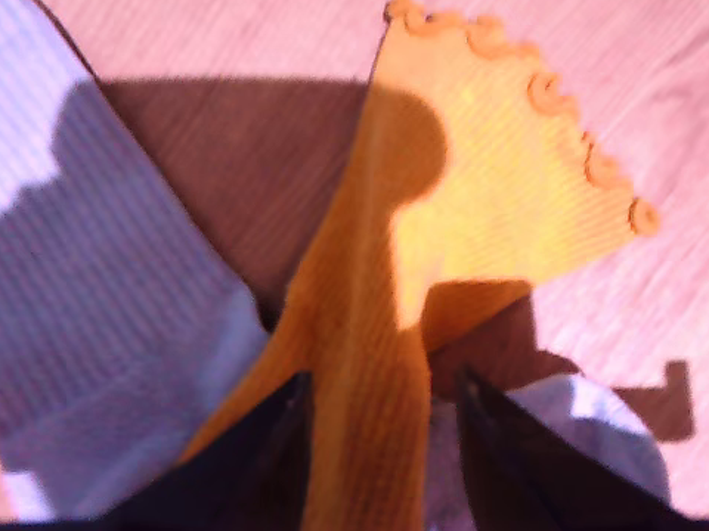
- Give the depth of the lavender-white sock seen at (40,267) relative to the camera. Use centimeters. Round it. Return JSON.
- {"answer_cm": 17}
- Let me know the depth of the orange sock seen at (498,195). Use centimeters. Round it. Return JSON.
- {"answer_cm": 16}
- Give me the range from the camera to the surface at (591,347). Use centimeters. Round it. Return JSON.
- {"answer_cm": 17}
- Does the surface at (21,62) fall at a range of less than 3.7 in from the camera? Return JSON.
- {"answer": false}
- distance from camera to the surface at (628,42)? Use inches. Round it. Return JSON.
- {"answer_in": 7}
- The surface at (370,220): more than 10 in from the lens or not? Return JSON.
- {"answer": false}
